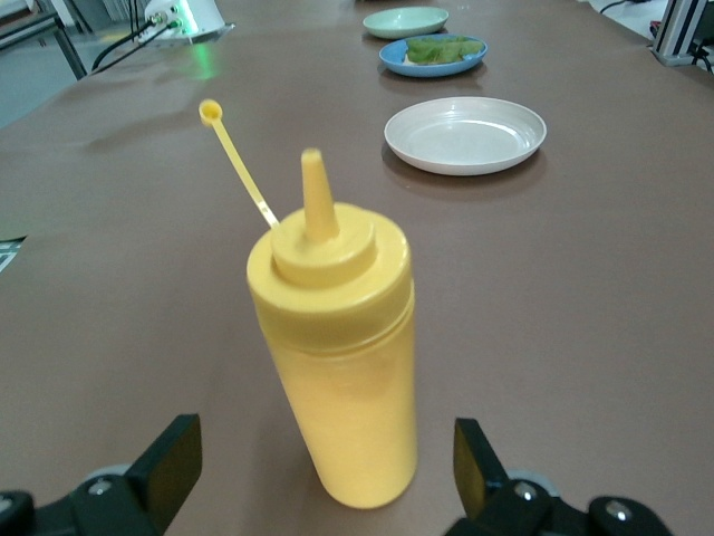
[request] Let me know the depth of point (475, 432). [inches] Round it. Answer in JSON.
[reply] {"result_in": 5}
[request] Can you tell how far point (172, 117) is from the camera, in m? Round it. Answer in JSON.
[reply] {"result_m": 0.73}
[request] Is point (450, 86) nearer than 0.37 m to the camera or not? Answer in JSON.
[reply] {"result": false}
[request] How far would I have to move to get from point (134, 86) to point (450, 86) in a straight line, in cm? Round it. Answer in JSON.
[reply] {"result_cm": 64}
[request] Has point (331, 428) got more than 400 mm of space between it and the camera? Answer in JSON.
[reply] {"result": false}
